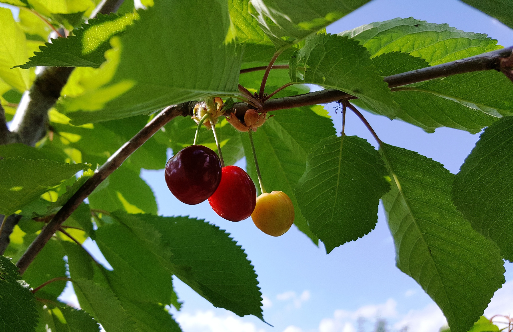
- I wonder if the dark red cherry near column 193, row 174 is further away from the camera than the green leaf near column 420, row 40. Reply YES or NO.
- NO
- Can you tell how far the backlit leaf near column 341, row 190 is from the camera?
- 20.7 cm
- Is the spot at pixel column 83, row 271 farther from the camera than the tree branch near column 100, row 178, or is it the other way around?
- the spot at pixel column 83, row 271
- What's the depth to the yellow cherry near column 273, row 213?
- 21.0 cm
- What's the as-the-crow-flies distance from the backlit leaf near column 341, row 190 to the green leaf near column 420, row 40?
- 7.1 cm
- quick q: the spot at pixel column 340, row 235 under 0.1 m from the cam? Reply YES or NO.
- NO
